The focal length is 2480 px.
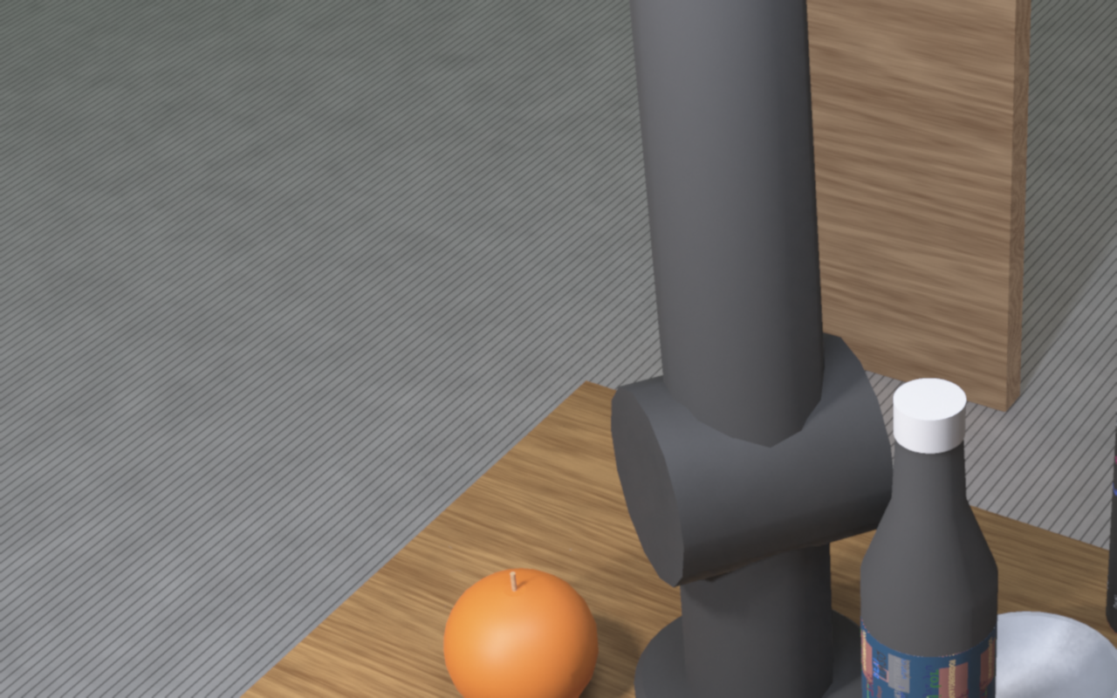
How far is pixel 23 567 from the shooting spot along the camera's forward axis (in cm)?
244.6

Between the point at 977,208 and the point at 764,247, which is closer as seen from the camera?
the point at 764,247

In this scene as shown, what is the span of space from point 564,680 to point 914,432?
25.5cm

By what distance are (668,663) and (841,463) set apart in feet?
0.566

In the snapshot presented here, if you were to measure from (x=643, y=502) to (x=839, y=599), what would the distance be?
0.204 m

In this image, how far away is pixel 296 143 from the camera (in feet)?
10.223

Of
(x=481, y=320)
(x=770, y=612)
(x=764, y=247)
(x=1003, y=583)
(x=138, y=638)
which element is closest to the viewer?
(x=764, y=247)

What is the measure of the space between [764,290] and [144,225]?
2030 millimetres

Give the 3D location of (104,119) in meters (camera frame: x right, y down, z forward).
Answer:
(-0.588, -0.297, 3.210)

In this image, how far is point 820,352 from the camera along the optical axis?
1082 millimetres

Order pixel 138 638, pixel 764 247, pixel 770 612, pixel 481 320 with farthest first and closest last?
pixel 481 320, pixel 138 638, pixel 770 612, pixel 764 247

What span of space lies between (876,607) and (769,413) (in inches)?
3.82

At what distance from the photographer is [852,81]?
7.929 feet

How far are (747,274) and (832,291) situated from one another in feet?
5.096

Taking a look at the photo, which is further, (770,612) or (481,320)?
(481,320)

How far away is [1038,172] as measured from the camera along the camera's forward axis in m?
2.912

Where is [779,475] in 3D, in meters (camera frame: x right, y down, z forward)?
(0.096, 0.055, 1.078)

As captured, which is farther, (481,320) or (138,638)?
(481,320)

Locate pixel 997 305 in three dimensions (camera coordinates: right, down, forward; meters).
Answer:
(0.434, -0.043, 2.456)

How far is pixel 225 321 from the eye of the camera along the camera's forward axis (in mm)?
2787

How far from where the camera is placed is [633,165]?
3.002 metres

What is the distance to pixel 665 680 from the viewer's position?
3.917 ft

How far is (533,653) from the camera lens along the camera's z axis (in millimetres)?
1187
